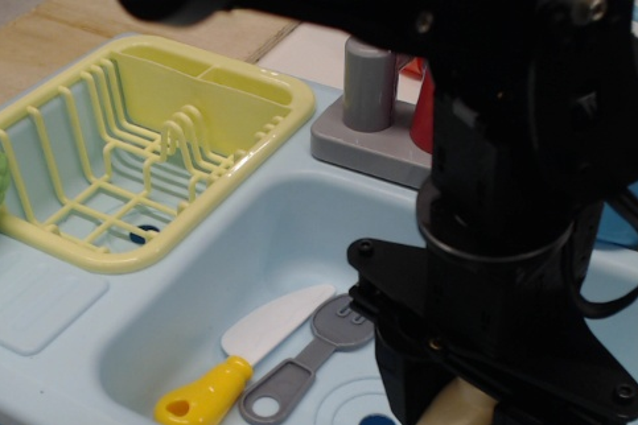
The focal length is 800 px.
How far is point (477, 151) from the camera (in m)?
0.18
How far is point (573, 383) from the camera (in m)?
0.22
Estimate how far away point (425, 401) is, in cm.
29.1
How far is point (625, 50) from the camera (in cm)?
15.6
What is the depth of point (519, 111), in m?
0.17
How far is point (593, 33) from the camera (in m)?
0.15
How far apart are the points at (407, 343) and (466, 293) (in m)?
0.04
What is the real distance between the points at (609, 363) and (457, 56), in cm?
11.7
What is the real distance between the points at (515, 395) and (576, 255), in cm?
4.5
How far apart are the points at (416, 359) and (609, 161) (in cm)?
9.9
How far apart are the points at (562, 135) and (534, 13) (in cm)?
3.0
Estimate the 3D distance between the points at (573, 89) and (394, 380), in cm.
13.6
